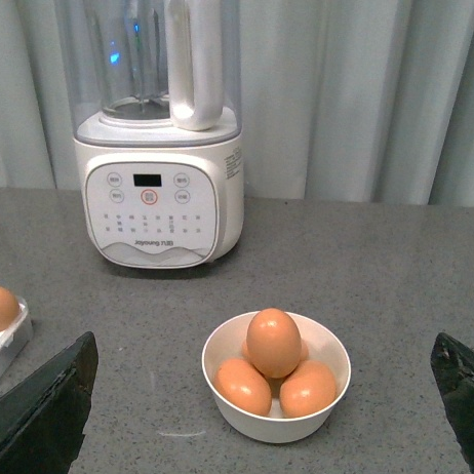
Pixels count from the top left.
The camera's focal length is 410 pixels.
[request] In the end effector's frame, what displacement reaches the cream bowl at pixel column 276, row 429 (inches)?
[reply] right by 1.2 inches; down by 7.4 inches; forward by 4.5 inches
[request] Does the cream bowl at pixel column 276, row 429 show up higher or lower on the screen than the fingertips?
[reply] lower
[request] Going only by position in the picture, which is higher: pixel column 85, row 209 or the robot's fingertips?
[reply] pixel column 85, row 209
